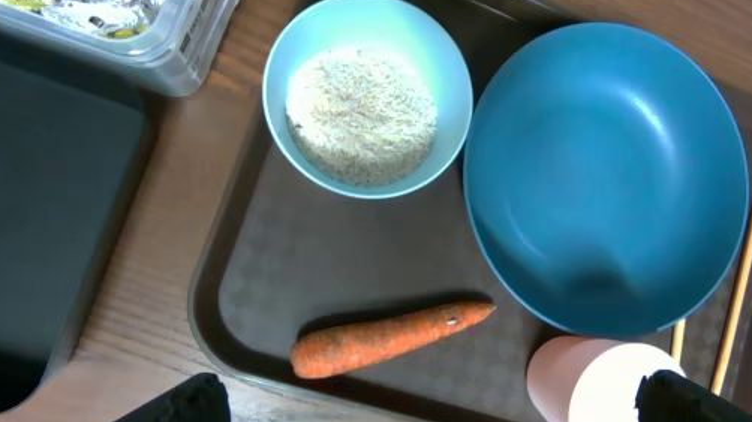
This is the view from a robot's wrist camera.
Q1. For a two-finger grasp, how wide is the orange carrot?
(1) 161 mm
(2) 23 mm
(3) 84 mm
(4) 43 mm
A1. 2

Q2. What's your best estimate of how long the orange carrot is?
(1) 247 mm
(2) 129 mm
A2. 2

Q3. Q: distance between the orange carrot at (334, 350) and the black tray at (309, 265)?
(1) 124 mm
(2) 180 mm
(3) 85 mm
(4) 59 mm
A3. 4

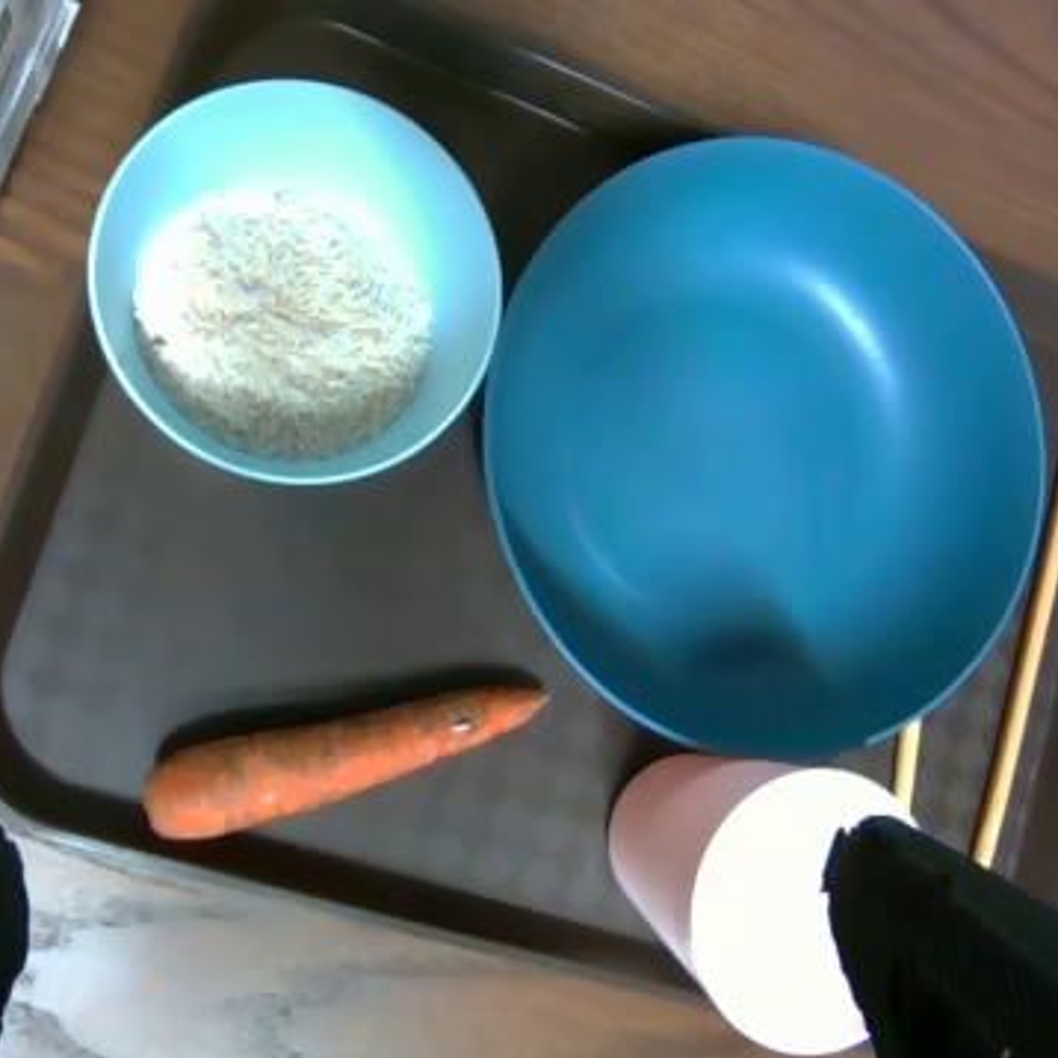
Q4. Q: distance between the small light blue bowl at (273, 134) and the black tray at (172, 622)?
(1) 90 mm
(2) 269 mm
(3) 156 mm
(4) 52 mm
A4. 3

